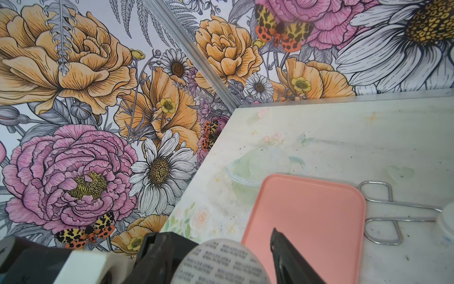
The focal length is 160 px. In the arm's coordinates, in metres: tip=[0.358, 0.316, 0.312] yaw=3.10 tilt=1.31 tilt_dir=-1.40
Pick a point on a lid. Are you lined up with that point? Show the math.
Lid: at (220, 266)
Spot straight below the gripper: (223, 239)
Error right in the picture ≈ 0.002 m
Error up in the picture ≈ -0.013 m
Picture right, in the arm's axes = (cos(yaw), sin(yaw)) = (cos(3.10), sin(3.10)) = (-0.999, 0.042)
Picture up, in the arm's axes = (-sin(yaw), cos(yaw)) = (-0.042, -0.999)
Move = error right * picture right + error up * picture up = 0.002 * (-0.999, 0.042) + (-0.013) * (-0.042, -0.999) = (-0.001, 0.013) m
New position = tip + move = (0.358, 0.316) + (-0.001, 0.013) = (0.357, 0.329) m
Distance to move = sqrt((-0.001)^2 + 0.013^2) = 0.013 m
Lined up (within 0.02 m)? 0.013 < 0.02, so yes
